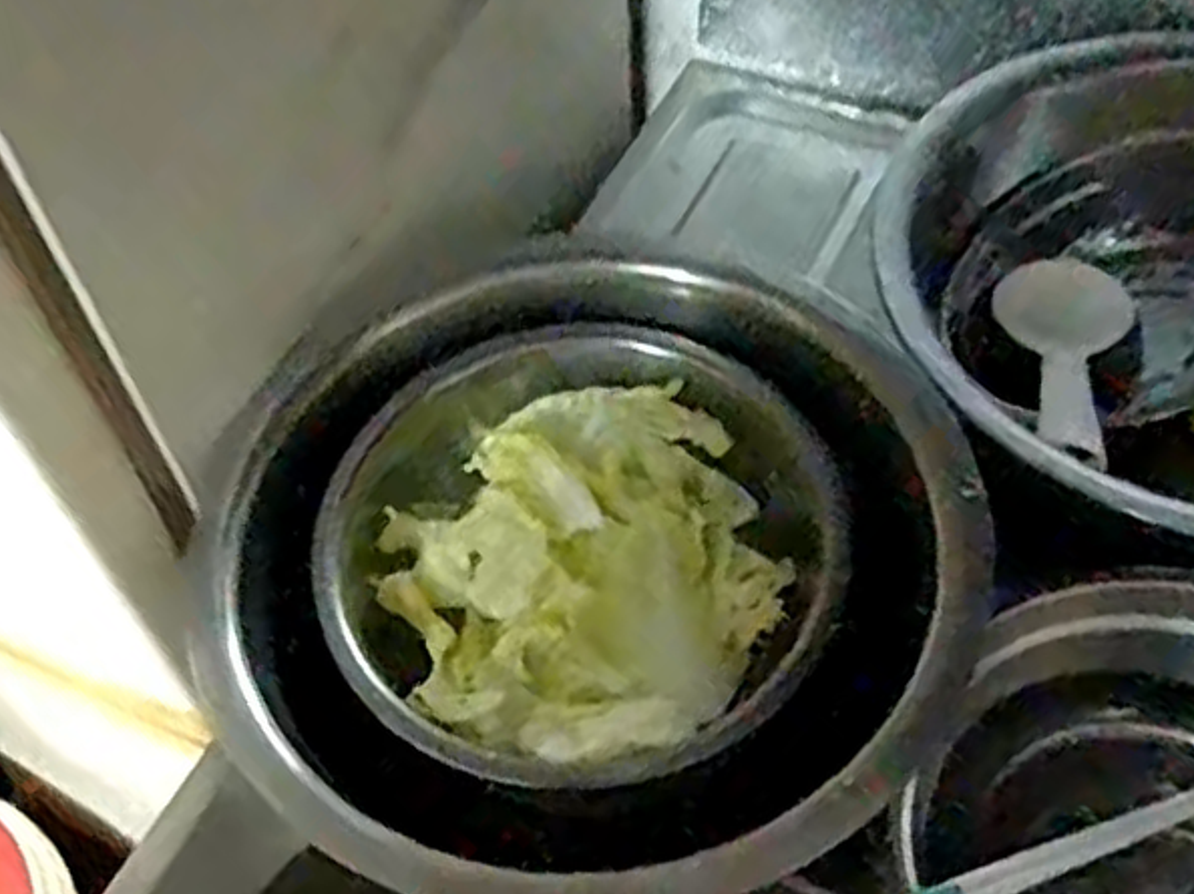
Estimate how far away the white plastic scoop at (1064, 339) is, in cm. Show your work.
Edges: (1064, 256), (1064, 450)
Physical size ≈ 9.7 cm
Apparent size = 450 - 256 = 194 px
Focal length ≈ 1220 px
Depth = focal length × physical size / apparent size = 1220 × 9.7 / 194 = 61.0 cm
